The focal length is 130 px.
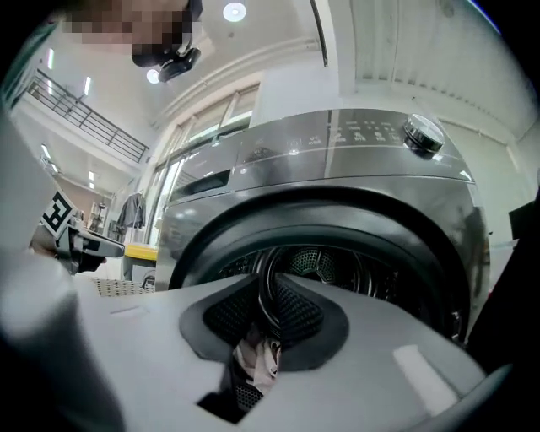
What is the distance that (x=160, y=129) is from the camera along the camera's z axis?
141.52 inches

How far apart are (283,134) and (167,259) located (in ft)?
0.993

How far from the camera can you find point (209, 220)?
0.180 m

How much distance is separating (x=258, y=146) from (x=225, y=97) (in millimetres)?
4335

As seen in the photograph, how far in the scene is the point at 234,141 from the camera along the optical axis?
0.214m

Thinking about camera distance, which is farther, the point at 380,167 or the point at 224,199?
the point at 224,199

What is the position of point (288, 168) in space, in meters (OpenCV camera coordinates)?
(0.026, -0.053, 0.153)

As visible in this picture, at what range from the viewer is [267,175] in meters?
0.161

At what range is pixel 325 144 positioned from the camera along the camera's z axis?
0.468 ft

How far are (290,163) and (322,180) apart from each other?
4.8 cm

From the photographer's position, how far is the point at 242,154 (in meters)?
0.191

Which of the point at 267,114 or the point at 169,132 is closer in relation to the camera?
the point at 267,114

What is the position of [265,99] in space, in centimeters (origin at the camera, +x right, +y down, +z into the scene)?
(-2.6, -167.9, 155.9)

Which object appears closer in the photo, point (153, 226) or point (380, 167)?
point (380, 167)

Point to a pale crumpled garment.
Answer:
[260,359]

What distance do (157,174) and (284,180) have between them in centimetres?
441.4

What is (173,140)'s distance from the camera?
3.452 m

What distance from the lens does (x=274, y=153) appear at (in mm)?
168
